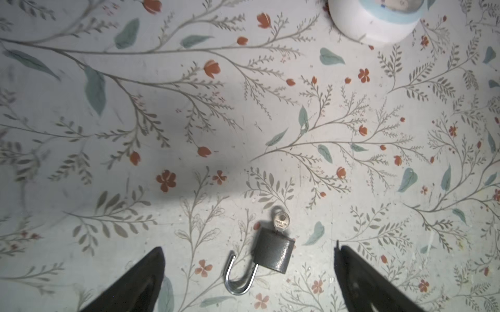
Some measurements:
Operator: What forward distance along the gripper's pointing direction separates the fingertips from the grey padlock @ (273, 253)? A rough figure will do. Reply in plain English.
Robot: In the pointing direction, the distance still to close between the jaws and the grey padlock @ (273, 253) is 0.04 metres.
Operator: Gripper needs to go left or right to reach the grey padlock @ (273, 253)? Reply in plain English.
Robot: Relative to the gripper, the grey padlock @ (273, 253) is on the right.
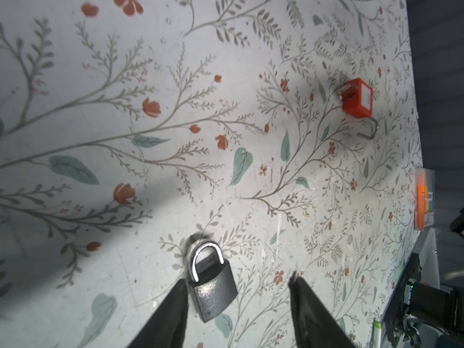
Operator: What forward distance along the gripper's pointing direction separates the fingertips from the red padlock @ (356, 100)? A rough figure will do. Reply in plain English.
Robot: In the pointing direction, the distance still to close between the jaws and the red padlock @ (356, 100) is 0.22 metres.
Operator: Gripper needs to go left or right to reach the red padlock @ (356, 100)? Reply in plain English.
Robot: Relative to the gripper, the red padlock @ (356, 100) is on the right.
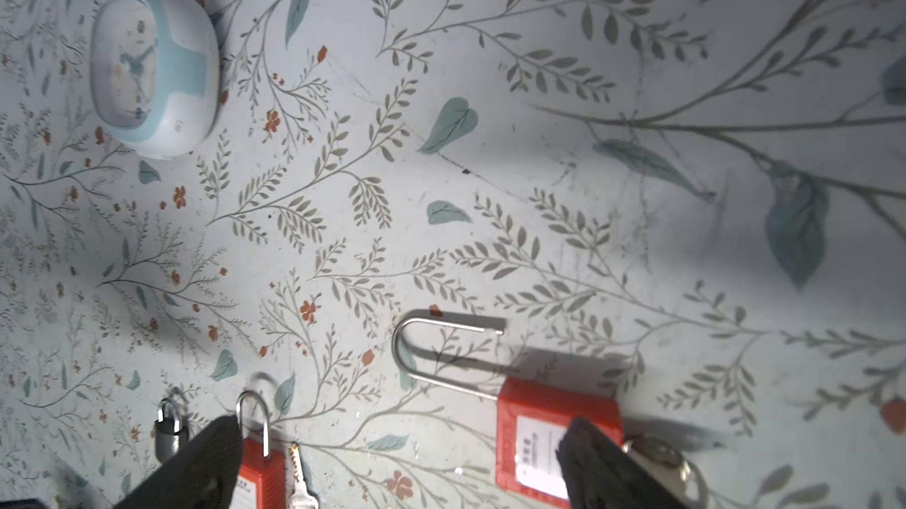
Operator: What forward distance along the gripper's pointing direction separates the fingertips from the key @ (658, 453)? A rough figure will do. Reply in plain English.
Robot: In the pointing direction, the distance still to close between the jaws and the key @ (658, 453) is 0.02 metres.
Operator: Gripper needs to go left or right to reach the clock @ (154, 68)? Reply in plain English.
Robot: Relative to the gripper, the clock @ (154, 68) is on the left.
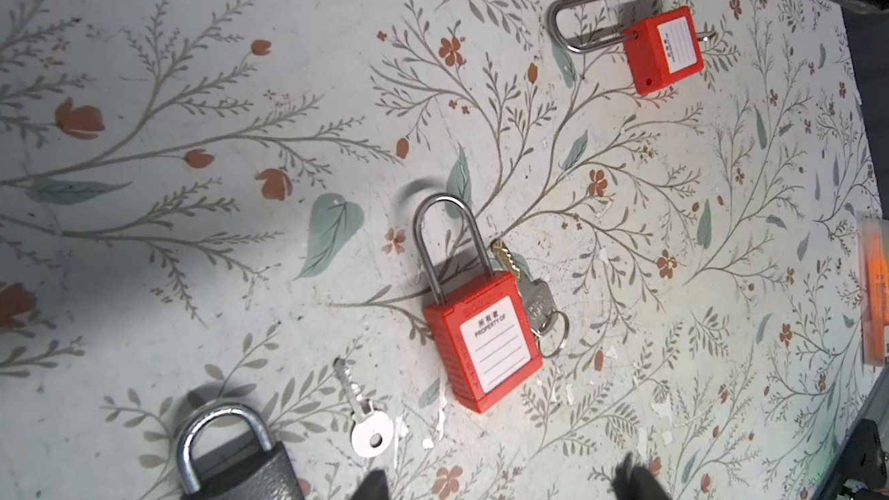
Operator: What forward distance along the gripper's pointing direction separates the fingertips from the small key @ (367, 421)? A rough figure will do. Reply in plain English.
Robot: In the pointing direction, the distance still to close between the jaws and the small key @ (367, 421) is 0.07 metres.
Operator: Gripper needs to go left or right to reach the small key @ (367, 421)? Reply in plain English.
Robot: Relative to the gripper, the small key @ (367, 421) is on the left.
